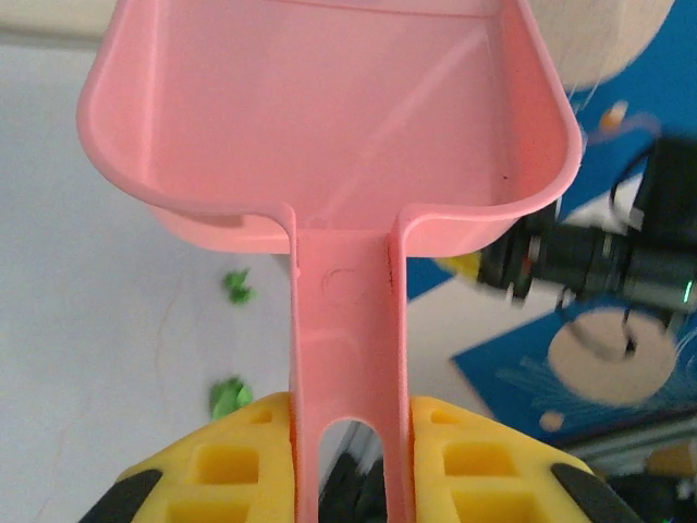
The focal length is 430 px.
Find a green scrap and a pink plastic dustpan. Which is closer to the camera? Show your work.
Green scrap: pixel (231, 394), depth ≈ 50.8 cm
Pink plastic dustpan: pixel (356, 135), depth ≈ 14.6 cm
Comparison: 14.6 < 50.8
Closer to the camera: pink plastic dustpan
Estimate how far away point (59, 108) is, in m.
0.557
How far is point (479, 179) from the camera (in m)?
0.144
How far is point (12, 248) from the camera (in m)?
0.431
